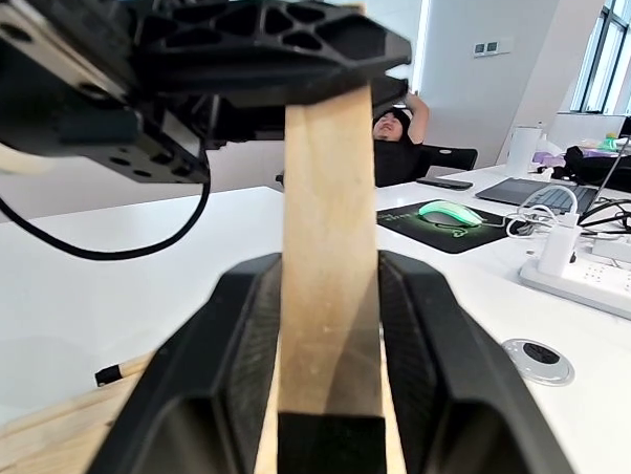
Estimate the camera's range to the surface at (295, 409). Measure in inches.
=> 3.2 inches
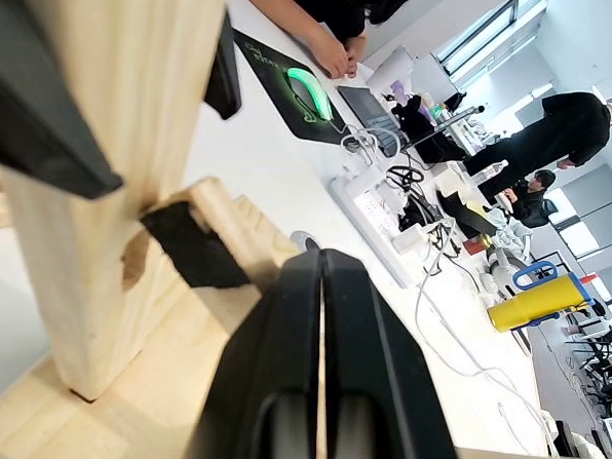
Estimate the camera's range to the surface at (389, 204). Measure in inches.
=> 26.7 inches
